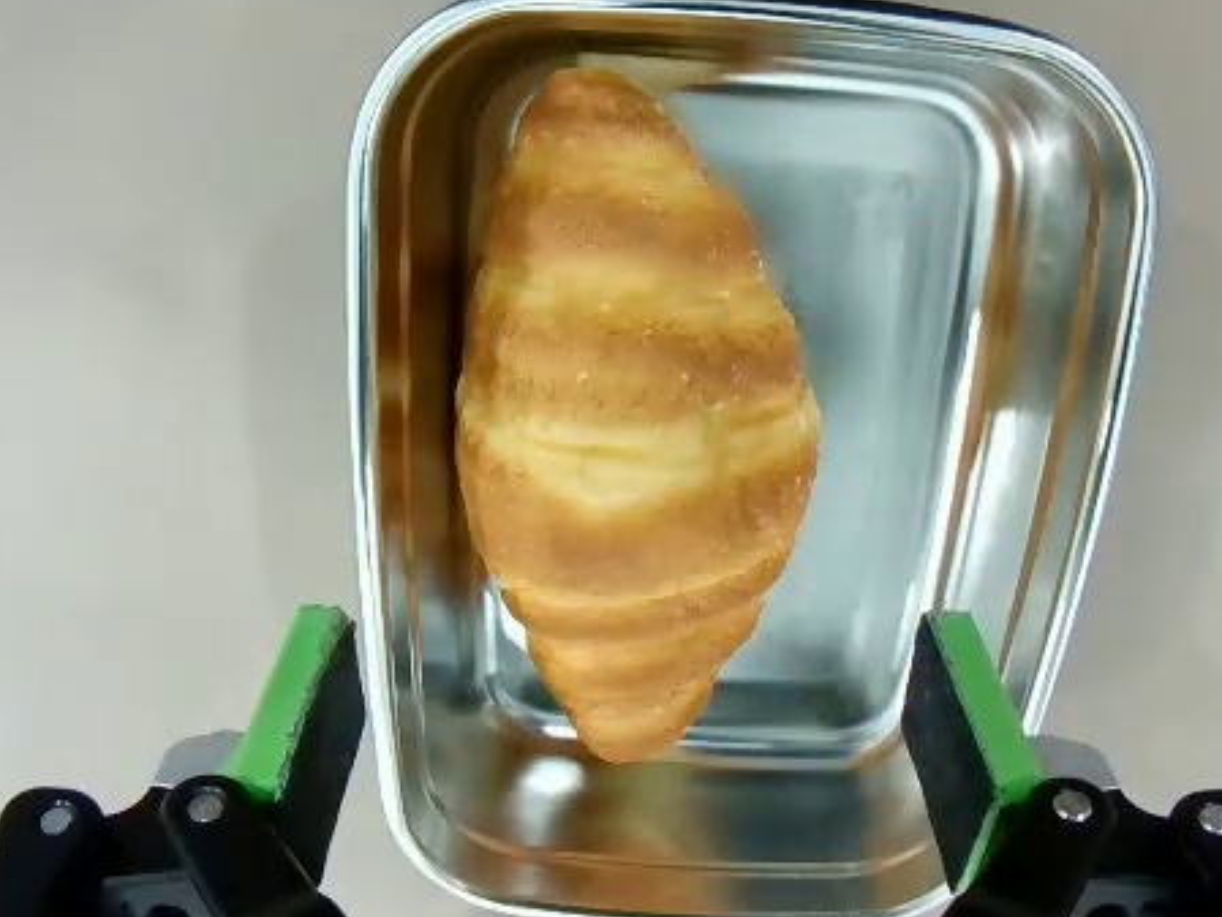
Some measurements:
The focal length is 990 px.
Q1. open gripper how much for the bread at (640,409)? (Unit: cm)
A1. Something like 6.7 centimetres.

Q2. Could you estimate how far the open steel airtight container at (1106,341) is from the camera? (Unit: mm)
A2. Approximately 151 millimetres.

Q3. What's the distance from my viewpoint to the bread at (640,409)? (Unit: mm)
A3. 164 millimetres from the camera.

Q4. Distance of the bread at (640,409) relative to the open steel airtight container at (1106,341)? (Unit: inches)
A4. roughly 3.1 inches

